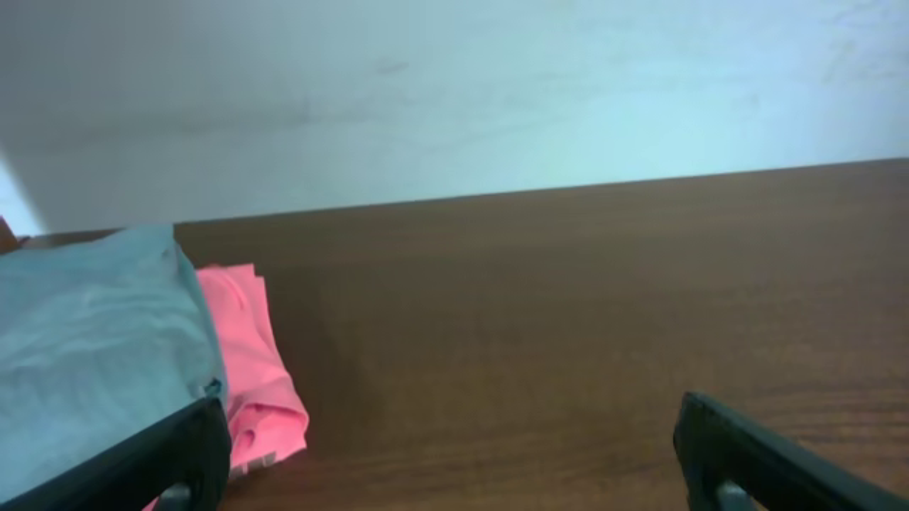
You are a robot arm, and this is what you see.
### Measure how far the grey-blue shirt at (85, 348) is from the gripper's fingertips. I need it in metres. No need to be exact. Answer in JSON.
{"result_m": 0.25}

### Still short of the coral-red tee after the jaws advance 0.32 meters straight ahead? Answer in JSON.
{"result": false}

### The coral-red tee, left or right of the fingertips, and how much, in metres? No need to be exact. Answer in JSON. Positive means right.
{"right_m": -0.13}

